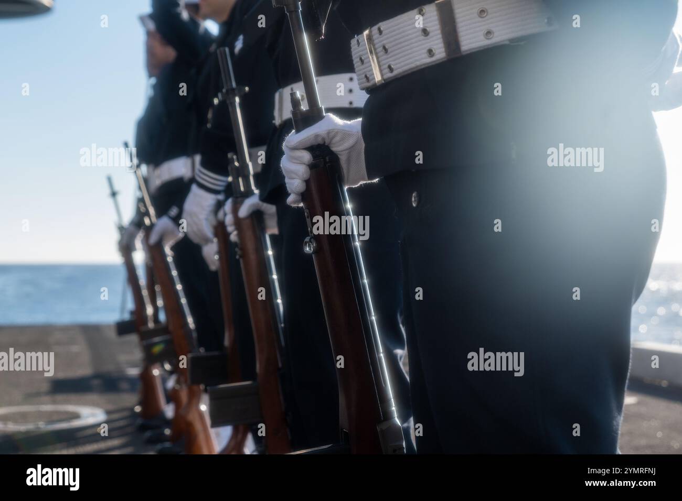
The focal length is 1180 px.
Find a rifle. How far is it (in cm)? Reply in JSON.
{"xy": [256, 274], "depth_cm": 235.3}
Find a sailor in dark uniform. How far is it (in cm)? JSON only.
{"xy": [174, 177], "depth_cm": 369.0}
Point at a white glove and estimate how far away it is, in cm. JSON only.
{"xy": [329, 138], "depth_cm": 160.5}
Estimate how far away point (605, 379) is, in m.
1.431
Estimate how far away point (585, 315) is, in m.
1.427
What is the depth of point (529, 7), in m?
1.427
